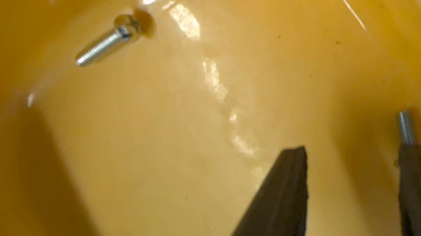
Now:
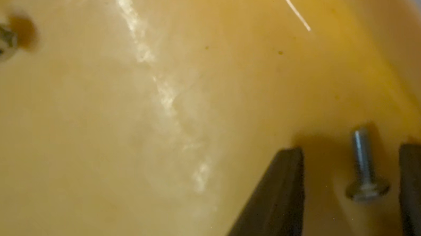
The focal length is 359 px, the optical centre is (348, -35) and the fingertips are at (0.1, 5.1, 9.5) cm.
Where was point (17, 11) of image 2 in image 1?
[141, 7]
